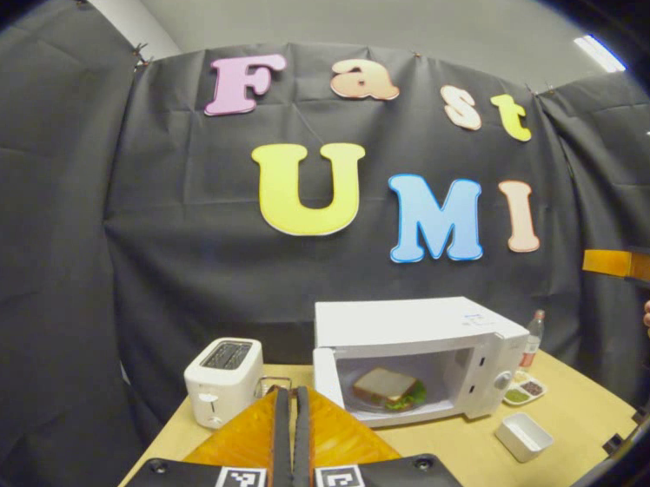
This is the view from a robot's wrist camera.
Which of the toaster seen at (223,379) and the sandwich seen at (385,385) is at the front, depth-wise?
a. the sandwich
b. the toaster
b
In this picture, how far from the camera is the point at (308,204)?
a. 33.3 inches
b. 120.6 inches
c. 63.4 inches
d. 229.6 inches
a
Out of the point at (464,193) and the point at (152,177), which is closer in?
a. the point at (152,177)
b. the point at (464,193)
a
What's the depth of the point at (155,263) in this frame?
a. 13.6 inches
b. 19.8 inches
c. 28.9 inches
c
